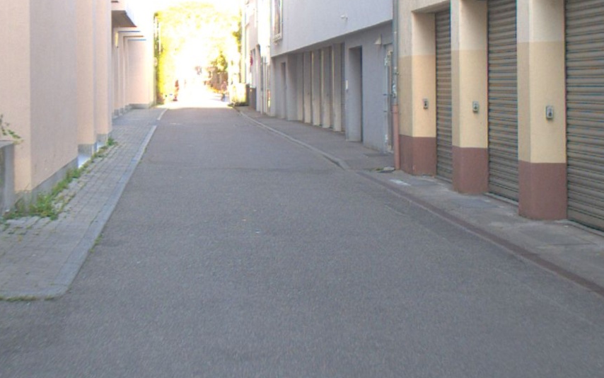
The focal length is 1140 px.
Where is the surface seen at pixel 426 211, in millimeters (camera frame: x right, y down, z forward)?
(1577, 260, 15025)

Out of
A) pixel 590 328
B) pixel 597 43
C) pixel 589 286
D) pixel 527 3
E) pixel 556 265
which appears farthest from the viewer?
pixel 527 3

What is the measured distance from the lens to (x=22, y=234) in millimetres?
10805

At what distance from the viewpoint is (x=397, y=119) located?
869 inches

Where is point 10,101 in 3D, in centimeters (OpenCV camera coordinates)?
(-332, -94, 1280)

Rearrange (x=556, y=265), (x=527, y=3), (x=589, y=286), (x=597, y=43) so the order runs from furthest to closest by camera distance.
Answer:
1. (x=527, y=3)
2. (x=597, y=43)
3. (x=556, y=265)
4. (x=589, y=286)

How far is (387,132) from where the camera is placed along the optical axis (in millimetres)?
25126

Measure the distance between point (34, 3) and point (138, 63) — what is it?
5210 cm

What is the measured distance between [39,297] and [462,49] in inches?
426

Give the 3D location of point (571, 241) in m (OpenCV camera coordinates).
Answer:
(2.76, 0.50, 12.23)

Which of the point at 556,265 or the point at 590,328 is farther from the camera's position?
the point at 556,265

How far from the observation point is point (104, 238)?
37.9 ft

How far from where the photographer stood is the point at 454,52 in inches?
707

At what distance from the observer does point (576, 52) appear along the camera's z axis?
14.1 meters

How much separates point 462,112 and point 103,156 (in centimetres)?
765

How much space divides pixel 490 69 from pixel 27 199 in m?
7.89

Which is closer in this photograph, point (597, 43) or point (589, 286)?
point (589, 286)

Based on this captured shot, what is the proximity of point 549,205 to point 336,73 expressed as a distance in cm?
2181

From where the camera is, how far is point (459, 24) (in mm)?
17675

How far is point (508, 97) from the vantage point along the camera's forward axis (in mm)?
16695

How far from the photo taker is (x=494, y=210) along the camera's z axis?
15.1m

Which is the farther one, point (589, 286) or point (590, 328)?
point (589, 286)

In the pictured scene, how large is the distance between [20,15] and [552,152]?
21.7 feet
